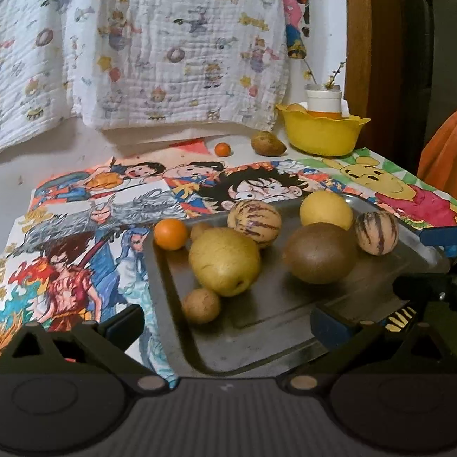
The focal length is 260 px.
If I want to set a napkin beside the small orange fruit seen at (171, 232) on the side away from the large yellow fruit seen at (327, 207), which side of the small orange fruit seen at (171, 232) is that in the image, right or left?
left
Were the wrist camera rolled upside down about its lens axis, would the brown-speckled yellow fruit seen at (257, 219) show up to the left or right of the large yellow fruit seen at (327, 207)?
right
If something struck the brown fruit seen at (319, 252) on its left as seen in the photo, would the brown fruit seen at (319, 252) move toward the middle or the edge of the frame?
the edge
If a detector's box slid from the small orange fruit seen at (171, 232) onto the brown fruit seen at (319, 252) by mistake, did it slide left or right?
right
